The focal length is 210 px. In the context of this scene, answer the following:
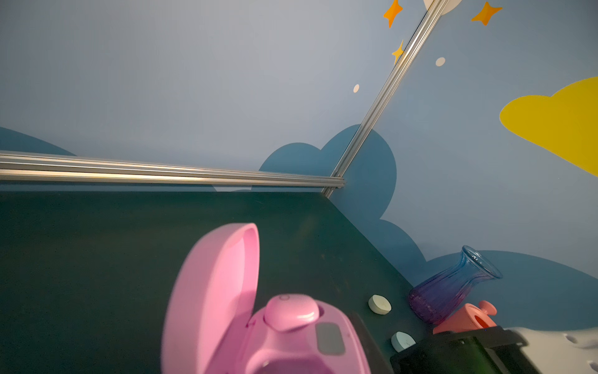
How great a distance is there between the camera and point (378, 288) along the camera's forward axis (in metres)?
0.633

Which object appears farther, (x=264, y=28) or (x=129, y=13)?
(x=264, y=28)

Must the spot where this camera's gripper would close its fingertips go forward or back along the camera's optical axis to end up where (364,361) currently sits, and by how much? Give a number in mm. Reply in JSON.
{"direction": "back", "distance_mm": 27}

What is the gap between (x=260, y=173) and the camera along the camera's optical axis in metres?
0.632

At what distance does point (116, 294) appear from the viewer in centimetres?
31.9

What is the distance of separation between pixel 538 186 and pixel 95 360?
96.3cm

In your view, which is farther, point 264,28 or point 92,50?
point 264,28

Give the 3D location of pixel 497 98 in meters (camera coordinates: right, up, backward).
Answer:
(0.571, 0.291, -0.589)

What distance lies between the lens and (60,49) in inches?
12.23

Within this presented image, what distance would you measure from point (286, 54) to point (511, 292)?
86.1 cm

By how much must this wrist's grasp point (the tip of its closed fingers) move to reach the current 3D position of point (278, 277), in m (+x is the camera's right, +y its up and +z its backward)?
(-0.034, -0.098, -0.395)

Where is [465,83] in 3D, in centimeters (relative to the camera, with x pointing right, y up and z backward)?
(51.6, 35.1, -63.0)

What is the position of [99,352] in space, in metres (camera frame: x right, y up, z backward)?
(-0.248, -0.170, -0.265)

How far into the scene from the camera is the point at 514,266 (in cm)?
59.0

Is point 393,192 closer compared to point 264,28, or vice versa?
point 264,28

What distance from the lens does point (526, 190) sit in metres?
0.563

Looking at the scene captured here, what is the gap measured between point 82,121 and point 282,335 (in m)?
0.505

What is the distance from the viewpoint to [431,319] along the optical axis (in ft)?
1.989

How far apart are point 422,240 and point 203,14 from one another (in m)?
0.837

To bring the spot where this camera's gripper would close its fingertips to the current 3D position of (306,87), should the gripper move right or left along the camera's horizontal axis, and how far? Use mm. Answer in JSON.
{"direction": "right", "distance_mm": 35}

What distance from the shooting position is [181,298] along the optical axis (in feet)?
0.243

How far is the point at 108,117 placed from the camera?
0.387 meters

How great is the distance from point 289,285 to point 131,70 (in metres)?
0.493

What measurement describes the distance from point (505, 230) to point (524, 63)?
416 mm

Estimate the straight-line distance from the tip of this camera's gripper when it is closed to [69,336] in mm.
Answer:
346

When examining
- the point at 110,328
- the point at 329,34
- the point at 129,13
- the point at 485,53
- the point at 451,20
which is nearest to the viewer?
the point at 110,328

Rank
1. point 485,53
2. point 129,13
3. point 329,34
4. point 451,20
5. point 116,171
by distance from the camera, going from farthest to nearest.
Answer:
point 451,20 → point 485,53 → point 329,34 → point 116,171 → point 129,13
